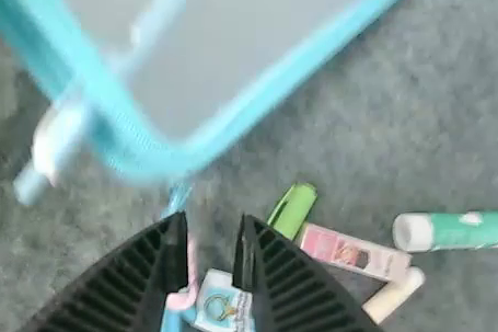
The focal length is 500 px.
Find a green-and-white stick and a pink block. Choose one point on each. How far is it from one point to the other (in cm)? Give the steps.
Green-and-white stick: at (472, 230), depth ≈ 25.8 cm
Pink block: at (354, 254), depth ≈ 25.3 cm
Gap across the image ≈ 6.3 cm
Depth gap = 25.8 - 25.3 = 0.5 cm
Straight-line distance = sqrt(gap across the image^2 + depth gap^2) = sqrt(6.3^2 + 0.5^2) = 6.3 cm
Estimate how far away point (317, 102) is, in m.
0.270
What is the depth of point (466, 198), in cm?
27.7
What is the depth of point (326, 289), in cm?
10.1
